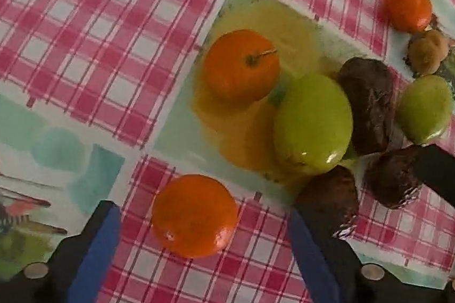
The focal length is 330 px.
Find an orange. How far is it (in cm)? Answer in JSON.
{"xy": [195, 212], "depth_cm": 12.5}
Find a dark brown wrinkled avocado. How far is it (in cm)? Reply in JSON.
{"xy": [363, 78], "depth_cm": 15.8}
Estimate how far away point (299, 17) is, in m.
0.191
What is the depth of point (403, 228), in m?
0.176
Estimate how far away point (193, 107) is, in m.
0.162
